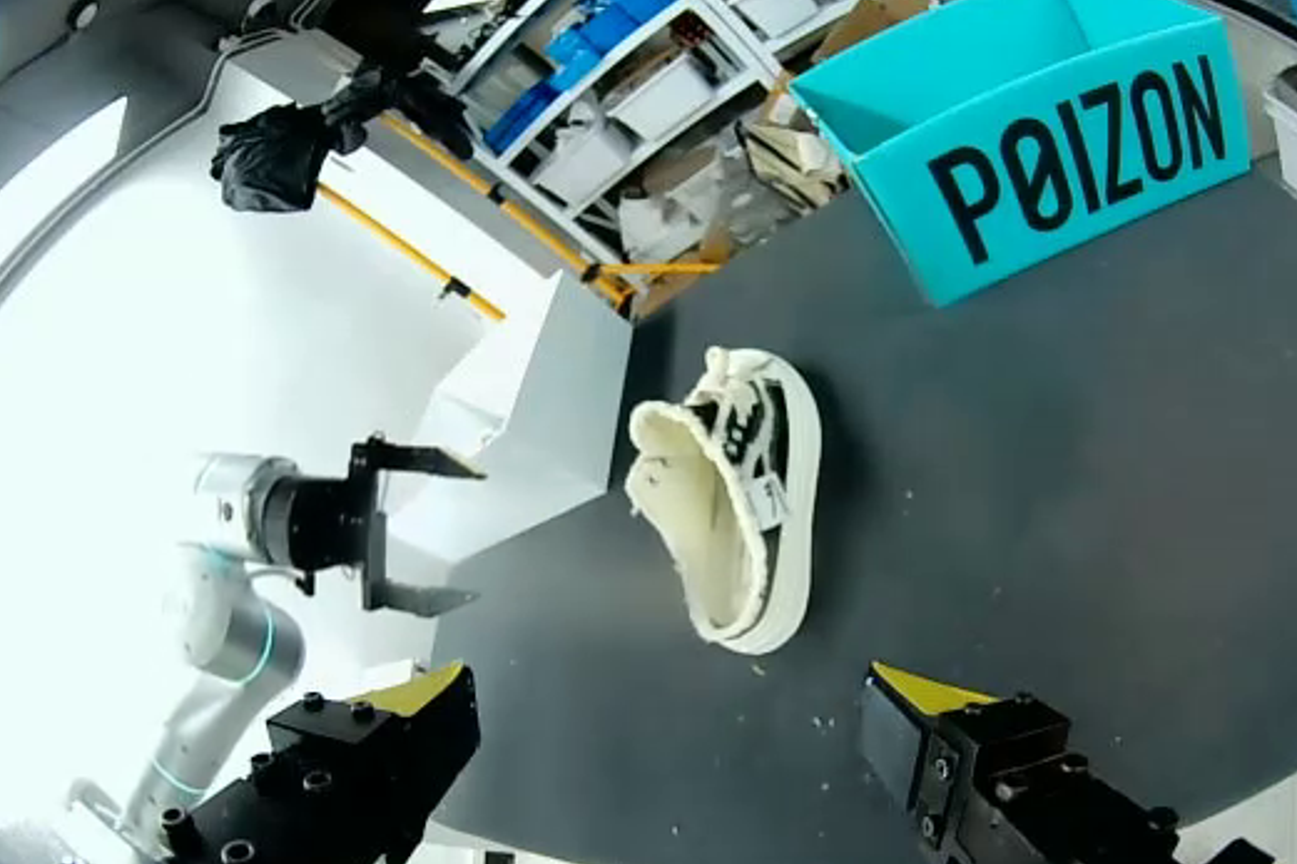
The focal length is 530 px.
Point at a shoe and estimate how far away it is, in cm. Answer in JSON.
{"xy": [723, 441], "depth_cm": 34.9}
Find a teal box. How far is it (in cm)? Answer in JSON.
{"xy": [1014, 123], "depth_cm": 23.4}
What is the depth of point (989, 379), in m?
0.33
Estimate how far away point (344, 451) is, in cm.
144.8
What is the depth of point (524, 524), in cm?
66.1
